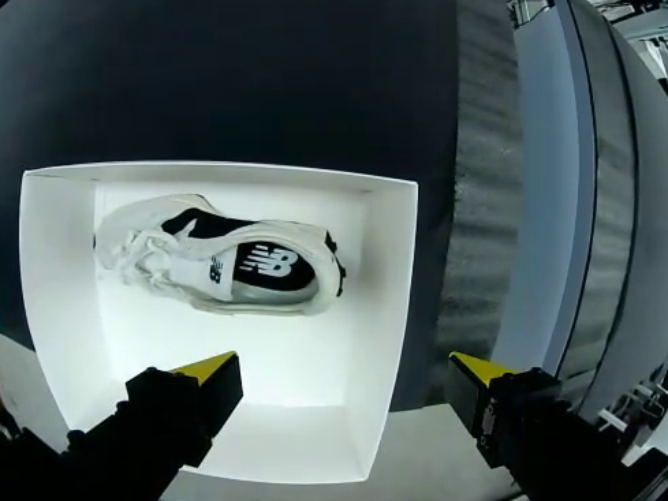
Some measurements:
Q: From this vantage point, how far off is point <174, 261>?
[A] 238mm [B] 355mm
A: A
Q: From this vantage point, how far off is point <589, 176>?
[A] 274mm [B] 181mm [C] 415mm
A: C
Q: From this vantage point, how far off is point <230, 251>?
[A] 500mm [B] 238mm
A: B
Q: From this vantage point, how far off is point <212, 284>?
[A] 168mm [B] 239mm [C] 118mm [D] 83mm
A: B
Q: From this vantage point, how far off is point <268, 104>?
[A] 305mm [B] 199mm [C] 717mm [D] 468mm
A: A
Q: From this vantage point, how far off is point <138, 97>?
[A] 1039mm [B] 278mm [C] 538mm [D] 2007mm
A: B
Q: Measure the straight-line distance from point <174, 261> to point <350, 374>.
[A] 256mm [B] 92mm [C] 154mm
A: A
